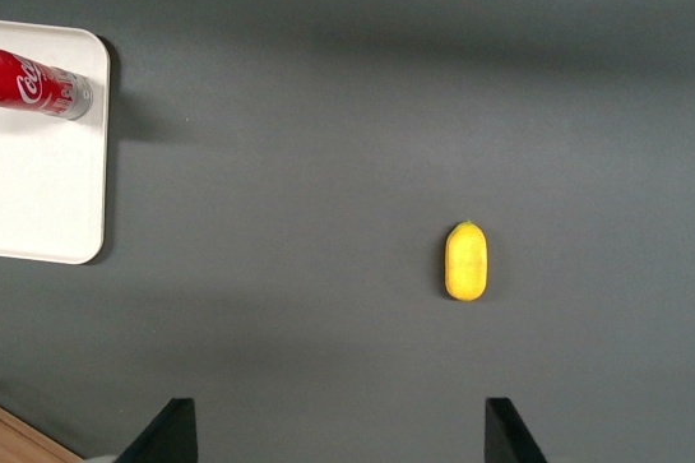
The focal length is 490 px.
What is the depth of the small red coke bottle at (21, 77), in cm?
47.1
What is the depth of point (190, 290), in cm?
58.5
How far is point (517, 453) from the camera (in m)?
0.106
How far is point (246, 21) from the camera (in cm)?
54.3
